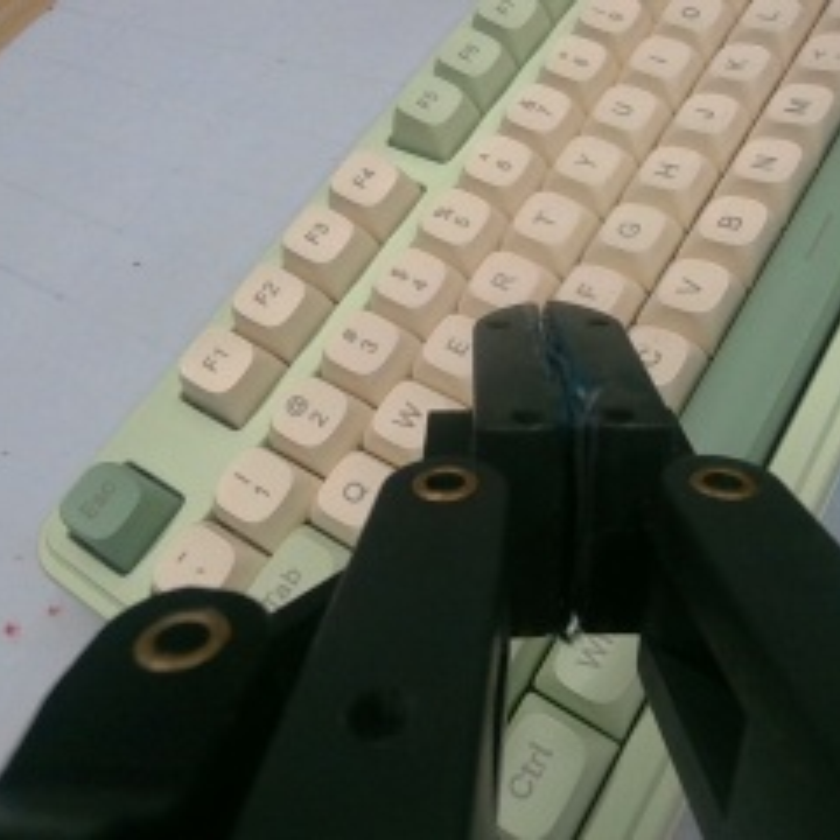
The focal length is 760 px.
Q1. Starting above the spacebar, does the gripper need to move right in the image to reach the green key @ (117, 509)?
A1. no

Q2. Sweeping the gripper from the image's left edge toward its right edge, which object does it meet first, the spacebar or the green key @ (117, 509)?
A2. the green key

